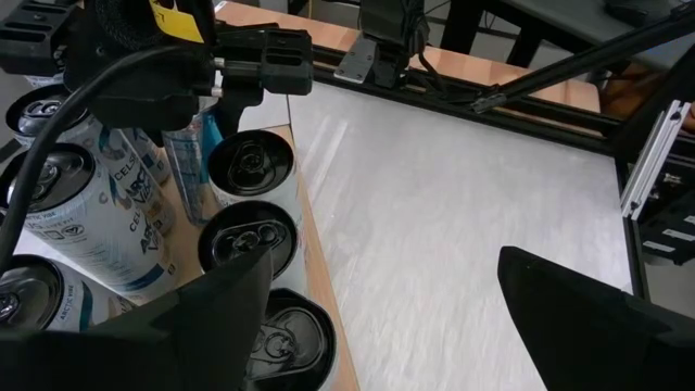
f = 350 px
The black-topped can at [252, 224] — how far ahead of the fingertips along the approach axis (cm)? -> The approach-axis offset between the TCP and the black-topped can at [252, 224] is 8.4 centimetres.
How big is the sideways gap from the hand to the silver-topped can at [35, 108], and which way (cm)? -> Taken left-right from the claw, the silver-topped can at [35, 108] is located 23.3 centimetres left.
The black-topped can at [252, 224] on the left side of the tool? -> Yes.
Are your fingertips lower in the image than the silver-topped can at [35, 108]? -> Yes.
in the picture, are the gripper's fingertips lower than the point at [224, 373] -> No.
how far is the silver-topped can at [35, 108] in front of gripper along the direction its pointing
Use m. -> In the pointing direction, the distance still to close between the jaws and the silver-topped can at [35, 108] is 0.154 metres.
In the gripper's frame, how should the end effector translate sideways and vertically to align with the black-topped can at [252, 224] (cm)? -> In gripper coordinates, pointing the fingers straight at the black-topped can at [252, 224] calls for a shift of 6.6 centimetres left and 2.5 centimetres down.
